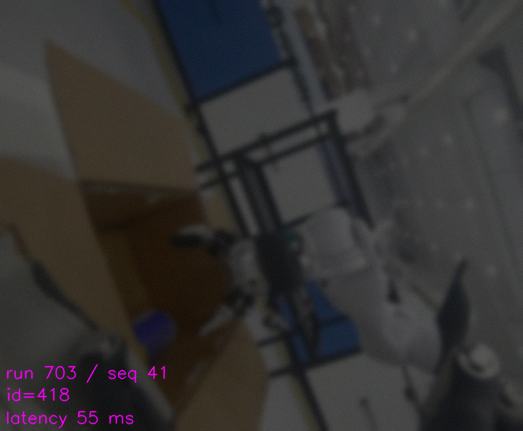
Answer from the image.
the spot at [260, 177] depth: 1.38 m
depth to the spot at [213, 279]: 0.59 m
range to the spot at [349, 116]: 4.97 m
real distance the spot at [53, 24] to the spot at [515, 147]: 5.31 m
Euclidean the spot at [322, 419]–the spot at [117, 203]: 3.72 m
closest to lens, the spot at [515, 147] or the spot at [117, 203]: The spot at [117, 203]
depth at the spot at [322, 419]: 3.34 m
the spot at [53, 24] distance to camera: 1.88 m
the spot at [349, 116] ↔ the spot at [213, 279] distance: 4.84 m
